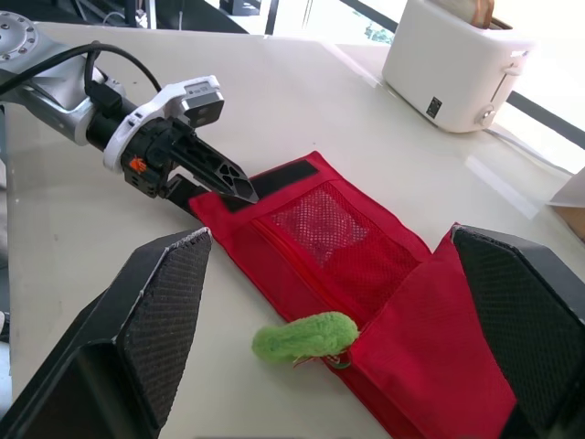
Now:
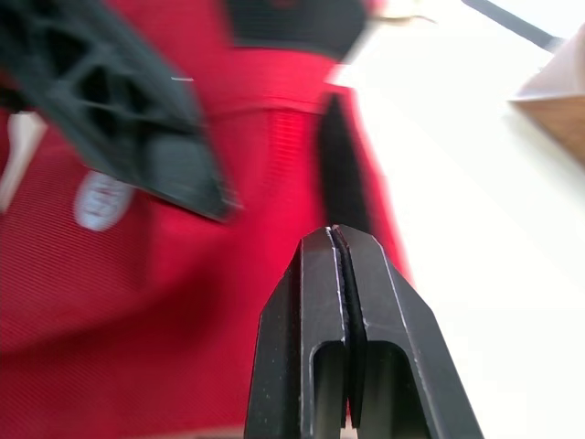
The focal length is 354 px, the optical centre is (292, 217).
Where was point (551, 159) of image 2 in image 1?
[571, 253]
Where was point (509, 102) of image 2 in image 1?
[546, 206]
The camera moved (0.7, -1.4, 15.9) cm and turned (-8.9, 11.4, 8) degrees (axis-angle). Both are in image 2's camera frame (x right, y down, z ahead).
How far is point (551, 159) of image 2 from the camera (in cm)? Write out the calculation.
In image 1: (571, 253)
Lens distortion: too large to triangulate
Depth ≈ 33.7 cm
